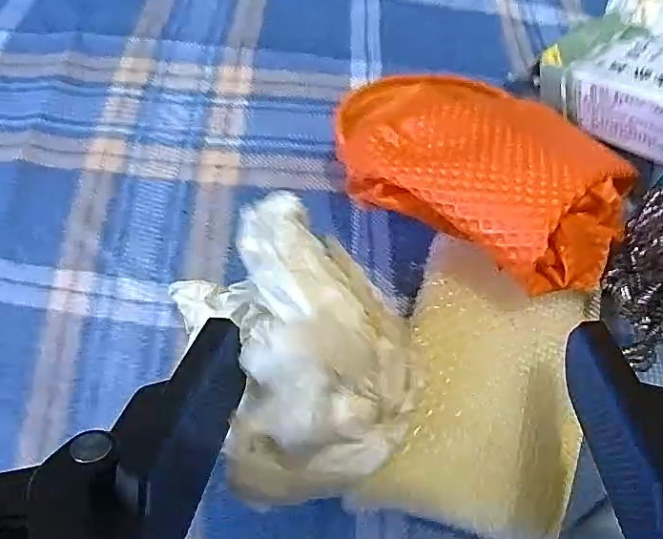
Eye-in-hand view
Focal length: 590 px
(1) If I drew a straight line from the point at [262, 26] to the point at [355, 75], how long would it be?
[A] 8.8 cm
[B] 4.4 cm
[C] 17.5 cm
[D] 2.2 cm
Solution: [B]
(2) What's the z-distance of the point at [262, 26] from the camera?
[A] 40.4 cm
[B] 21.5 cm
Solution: [B]
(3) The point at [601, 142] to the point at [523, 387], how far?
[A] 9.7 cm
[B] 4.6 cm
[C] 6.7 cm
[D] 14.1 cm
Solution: [A]
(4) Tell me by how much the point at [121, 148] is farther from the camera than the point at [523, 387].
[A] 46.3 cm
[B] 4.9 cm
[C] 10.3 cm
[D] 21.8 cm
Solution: [B]
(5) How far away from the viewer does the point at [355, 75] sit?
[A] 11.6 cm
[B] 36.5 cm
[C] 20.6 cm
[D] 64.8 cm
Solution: [C]
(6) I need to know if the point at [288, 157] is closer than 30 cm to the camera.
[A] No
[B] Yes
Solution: [B]
